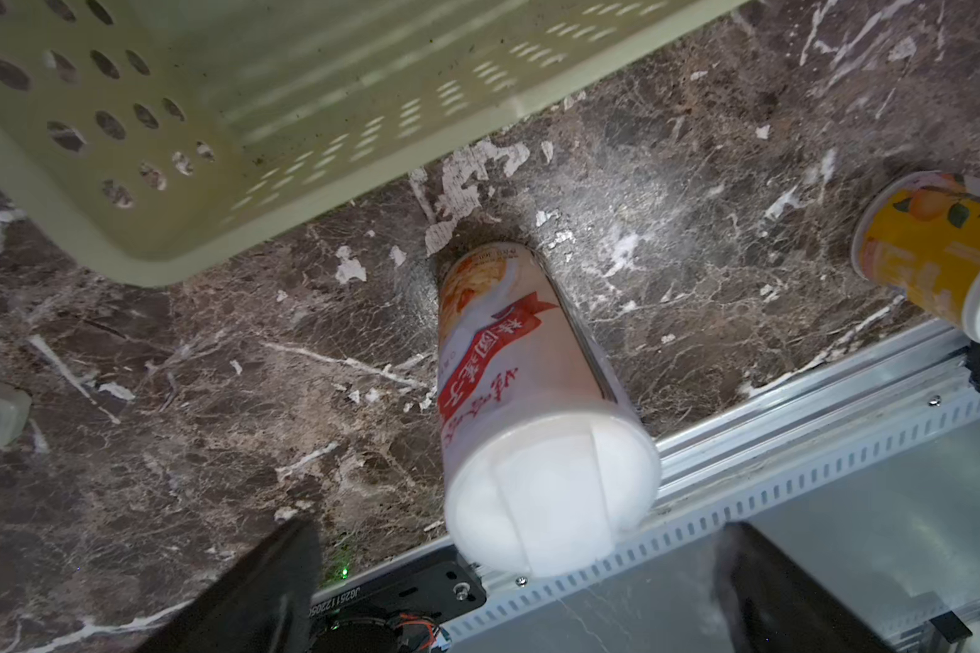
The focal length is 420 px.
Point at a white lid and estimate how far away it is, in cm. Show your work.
Pixel: (552, 491)
Endpoints: (450, 532), (656, 454)
Size in the image = sqrt((656 - 450)^2 + (532 - 454)^2) = 220 px
Real size: about 6.5 cm
Distance from the camera = focal length * real size / size in the image = 420 * 6.5 / 220 = 12.4 cm
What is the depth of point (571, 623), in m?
0.393
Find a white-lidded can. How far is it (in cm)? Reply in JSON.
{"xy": [549, 450], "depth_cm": 11.4}
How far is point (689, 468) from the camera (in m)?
0.324
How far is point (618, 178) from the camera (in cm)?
20.8
